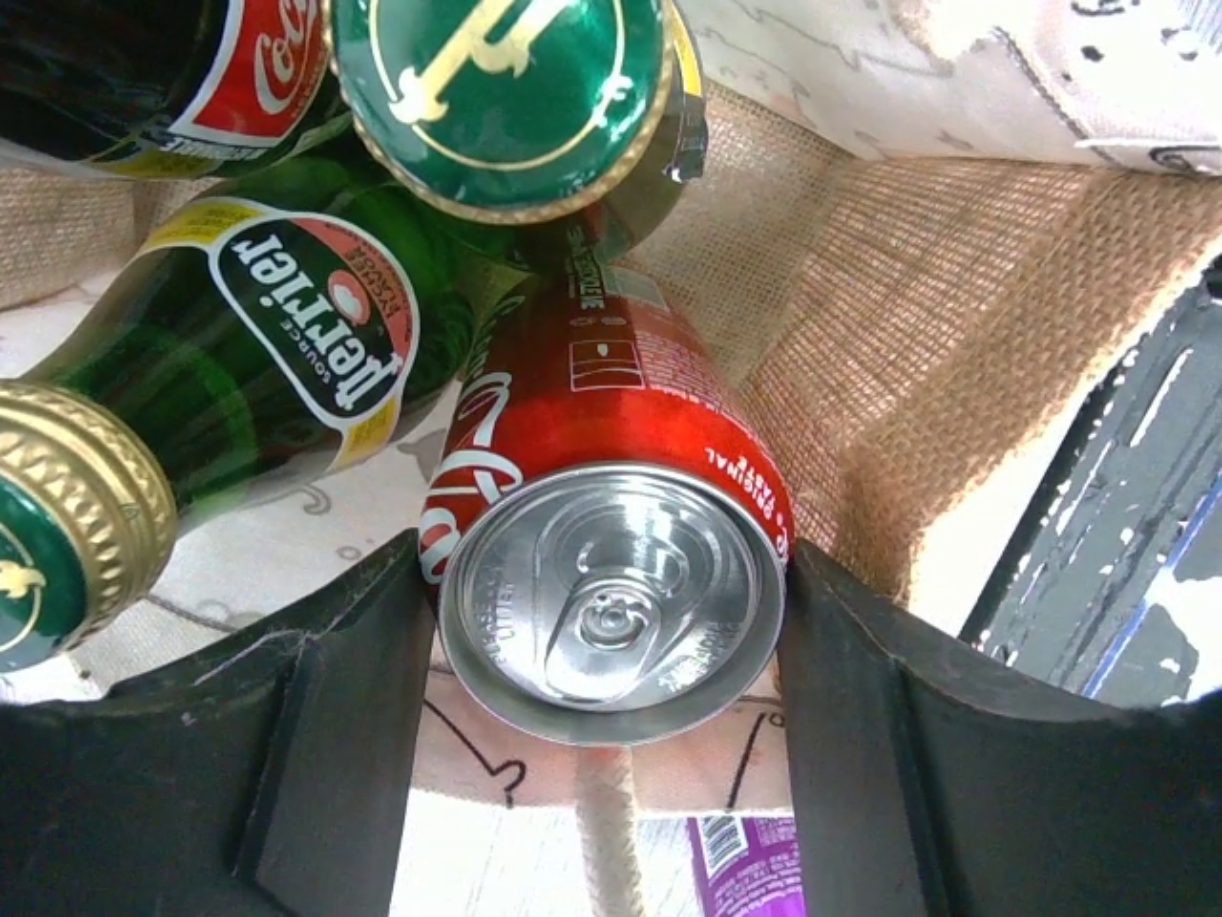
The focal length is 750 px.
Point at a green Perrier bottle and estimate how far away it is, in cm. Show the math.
Location: (287, 325)
Edge pixels: (112, 284), (251, 501)
Span in pixels = √((251 − 112)² + (501 − 284)²) = 258 px
Real span ≈ 3.9 cm
Distance from the camera = focal length × real span / span in pixels = 750 × 3.9 / 258 = 11.3 cm
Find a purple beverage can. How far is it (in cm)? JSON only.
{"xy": [745, 858], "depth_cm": 23.8}
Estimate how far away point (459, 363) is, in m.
0.161
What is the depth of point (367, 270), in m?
0.135
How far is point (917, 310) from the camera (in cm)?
13.7
